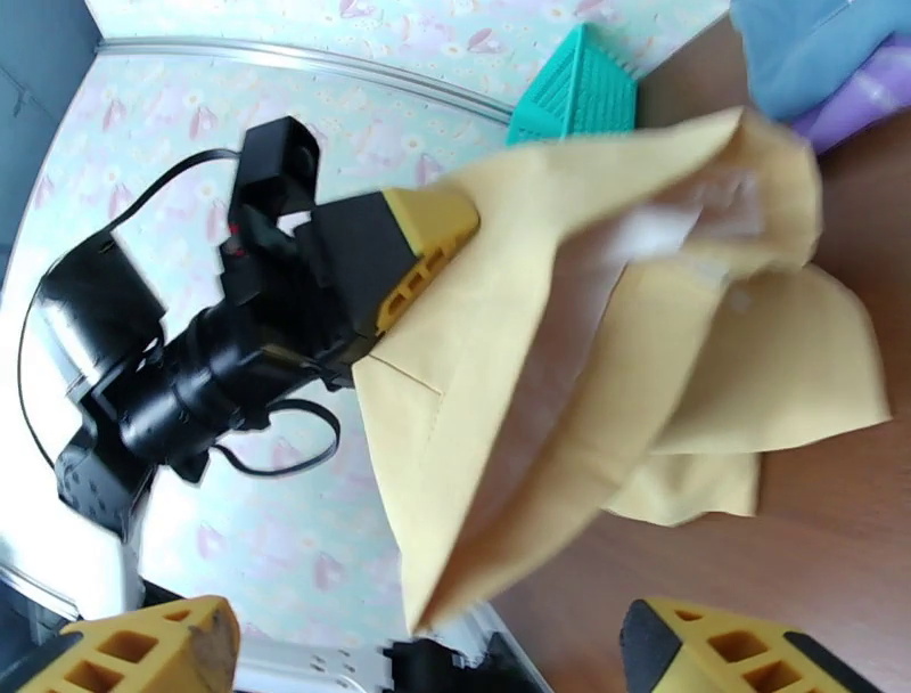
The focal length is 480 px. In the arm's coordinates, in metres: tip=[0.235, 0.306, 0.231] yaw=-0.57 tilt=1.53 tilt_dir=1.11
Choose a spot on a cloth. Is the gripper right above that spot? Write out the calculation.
Cloth: pixel (592, 342)
Going straight down, the gripper lands at: (864, 611)
Gap right in the picture ≈ 0.031 m (measured in the arm's xy plane; from this camera angle, the point appears left of the landing spot)
Gap up in the picture ≈ 0.085 m
Picture right, in the arm's axes = (cos(yaw), sin(yaw)) = (cos(-0.57), sin(-0.57)) = (0.842, -0.540)
Picture up, in the arm's axes = (-sin(yaw), cos(yaw)) = (0.540, 0.842)
Move = gap right * picture right + gap up * picture up = 0.031 * (0.842, -0.540) + 0.085 * (0.540, 0.842) = (0.072, 0.055) m
New position = tip + move = (0.235, 0.306) + (0.072, 0.055) = (0.307, 0.361) m
Length of the move = sqrt(0.072^2 + 0.055^2) = 0.091 m
Lined up (within 0.02 m)? 0.091 >= 0.02, so no
